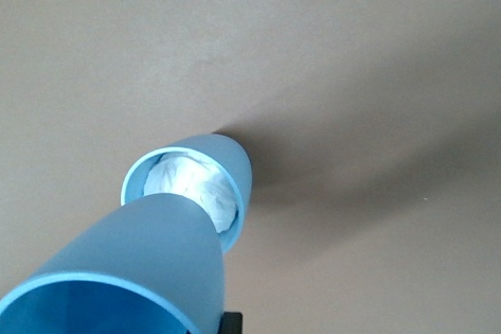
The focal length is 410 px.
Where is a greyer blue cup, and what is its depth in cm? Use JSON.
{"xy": [118, 300], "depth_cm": 20.4}
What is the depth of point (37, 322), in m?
0.158
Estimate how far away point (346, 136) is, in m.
0.327
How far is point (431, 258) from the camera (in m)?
0.346
